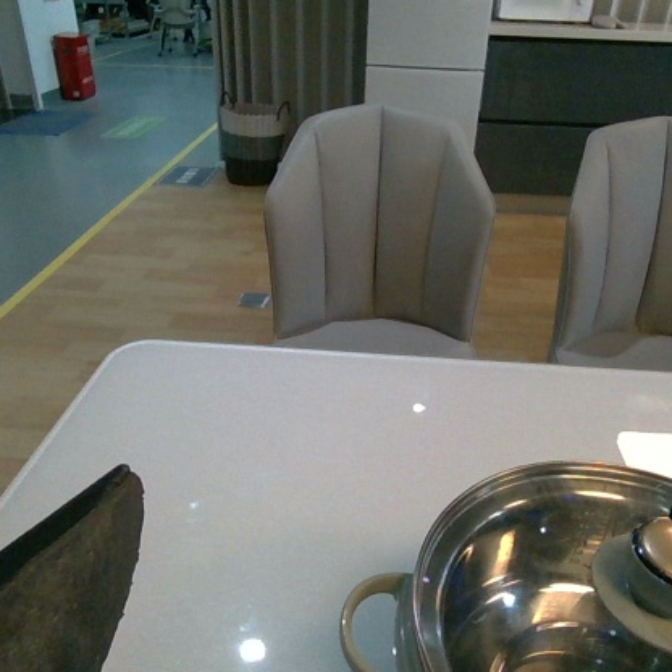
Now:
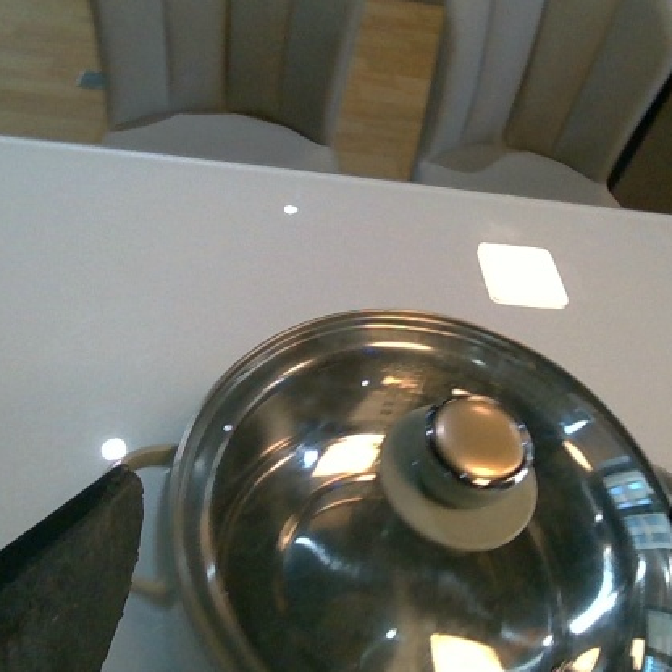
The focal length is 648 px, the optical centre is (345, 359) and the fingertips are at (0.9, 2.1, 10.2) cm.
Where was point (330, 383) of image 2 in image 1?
[531, 529]
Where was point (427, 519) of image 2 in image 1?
[647, 628]
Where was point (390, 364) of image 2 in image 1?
[581, 513]
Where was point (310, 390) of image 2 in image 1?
[513, 536]
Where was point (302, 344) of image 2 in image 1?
[503, 493]
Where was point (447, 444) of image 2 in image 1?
[656, 557]
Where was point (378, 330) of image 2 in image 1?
[569, 480]
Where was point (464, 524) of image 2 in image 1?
out of view
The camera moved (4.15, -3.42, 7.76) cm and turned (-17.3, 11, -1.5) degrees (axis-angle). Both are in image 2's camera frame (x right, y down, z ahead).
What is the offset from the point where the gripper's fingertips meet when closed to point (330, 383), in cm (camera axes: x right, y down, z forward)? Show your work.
In image 1: (531, 529)
Lens distortion: small
With the camera's turn undone = (531, 529) rotated by (17.3, -11, 1.5) degrees = (396, 330)
Disparity in x = 396 - 330 = 66 px
Pixels from centre = 396 - 345 = 51 px
Depth = (focal length * move right - pixels from centre * move ahead) / disparity = (648 * 4.15 - 51 * 7.76) / 66 = (2689.2 - 395.76) / 66 = 2293.44 / 66 = 34.7 cm
Right of the camera = (x - centre x) * depth / focal length = (330 - 345) * 34.7 / 648 = -0.8 cm
Down from the camera = (y - centre y) * depth / focal length = (383 - 359) * 34.7 / 648 = 1.3 cm
Offset = (right, down, depth) - fingertips = (-0.8, 1.3, 34.7) - (0.9, 2.1, 10.2) = (-1.7, -0.8, 24.5) cm
Between the fingers? no
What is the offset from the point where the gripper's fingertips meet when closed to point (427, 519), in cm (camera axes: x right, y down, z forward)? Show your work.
In image 1: (647, 628)
Lens distortion: small
With the camera's turn undone = (647, 628) rotated by (17.3, -11, 1.5) degrees = (487, 414)
Disparity in y = 414 - 519 = -105 px
Pixels from centre = 414 - 359 = 55 px
Depth = (focal length * move down - pixels from centre * move ahead) / disparity = (648 * (-3.42) - 55 * 7.76) / (-105) = (-2216.16 - 426.8) / (-105) = -2642.96 / (-105) = 25.2 cm
Right of the camera = (x - centre x) * depth / focal length = (427 - 345) * 25.2 / 648 = 3.2 cm
Down from the camera = (y - centre y) * depth / focal length = (519 - 359) * 25.2 / 648 = 6.2 cm
Offset = (right, down, depth) - fingertips = (3.2, 6.2, 25.2) - (0.9, 2.1, 10.2) = (2.3, 4.1, 15.0) cm
Between the fingers? no
